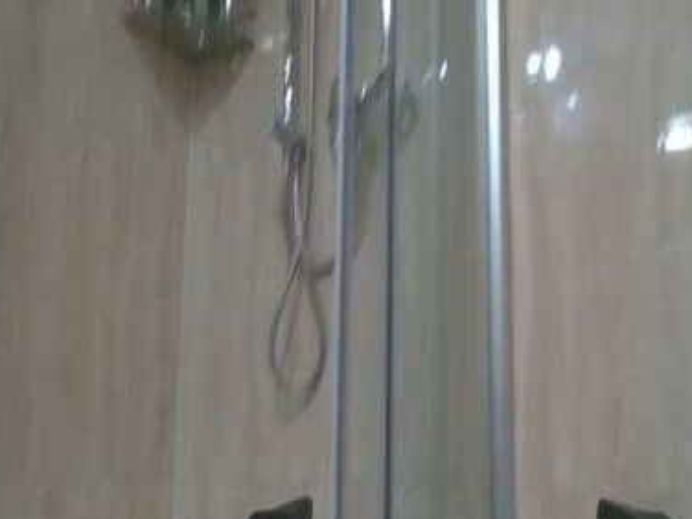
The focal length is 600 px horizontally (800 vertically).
**Work out how far the spot at <507, 76> is from the spot at <293, 135>. (in feet)**
1.6 ft

**Is the spot at <455, 420> or is the spot at <304, 164> the farther one from the camera?**
the spot at <304, 164>

**Which of these two is further from the camera: the spot at <282, 50>, the spot at <689, 245>?**
the spot at <282, 50>

**The spot at <507, 76> vs the spot at <330, 43>, which is nearer the lens?**
the spot at <507, 76>

**How far away does the spot at <293, 135> sit from the point where this was shot in feet?**
4.4 ft

**How far are the spot at <282, 50> and the spot at <689, 245> from each other in feet?**
3.2 ft

